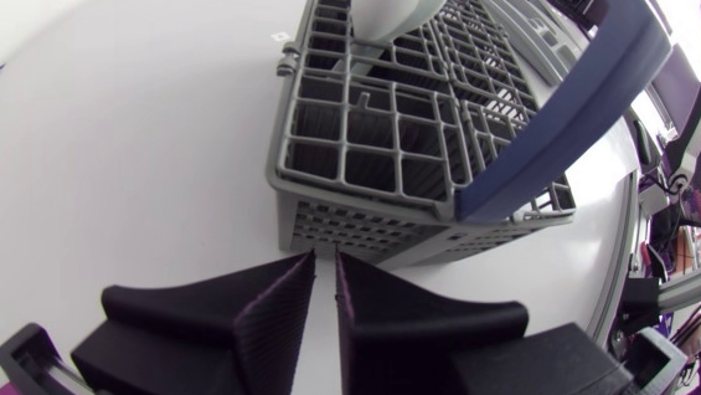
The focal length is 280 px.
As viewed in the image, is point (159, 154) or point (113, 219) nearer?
point (113, 219)

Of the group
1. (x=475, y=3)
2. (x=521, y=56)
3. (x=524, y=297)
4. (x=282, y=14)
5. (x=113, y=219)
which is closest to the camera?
(x=113, y=219)

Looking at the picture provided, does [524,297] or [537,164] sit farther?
[524,297]

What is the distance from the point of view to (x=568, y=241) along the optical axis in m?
0.27

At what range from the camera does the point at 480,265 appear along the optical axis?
0.736 ft

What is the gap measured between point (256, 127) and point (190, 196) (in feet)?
0.26

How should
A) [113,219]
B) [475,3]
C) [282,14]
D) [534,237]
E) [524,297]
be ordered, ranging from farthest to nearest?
[282,14] → [534,237] → [524,297] → [475,3] → [113,219]

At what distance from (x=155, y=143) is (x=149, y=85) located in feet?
0.26

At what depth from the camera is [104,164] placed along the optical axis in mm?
174

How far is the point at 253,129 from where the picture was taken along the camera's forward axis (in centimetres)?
22.2

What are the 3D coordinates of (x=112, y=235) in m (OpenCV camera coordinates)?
(-0.183, 0.032, 0.158)

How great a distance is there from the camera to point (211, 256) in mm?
177

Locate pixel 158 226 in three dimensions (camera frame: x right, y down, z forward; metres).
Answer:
(-0.142, 0.023, 0.173)

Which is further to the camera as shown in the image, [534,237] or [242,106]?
[534,237]

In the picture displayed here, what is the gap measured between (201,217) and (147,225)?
46 millimetres

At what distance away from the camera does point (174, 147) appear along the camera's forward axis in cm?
19.8

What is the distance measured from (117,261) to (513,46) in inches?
25.48

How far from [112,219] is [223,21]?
25.9cm

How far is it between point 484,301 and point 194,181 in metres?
0.26

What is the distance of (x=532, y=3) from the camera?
967 millimetres

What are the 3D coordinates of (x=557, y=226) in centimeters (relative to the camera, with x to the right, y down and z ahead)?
(24.7, 3.8, 26.8)

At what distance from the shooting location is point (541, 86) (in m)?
0.39

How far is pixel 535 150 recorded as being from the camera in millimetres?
66
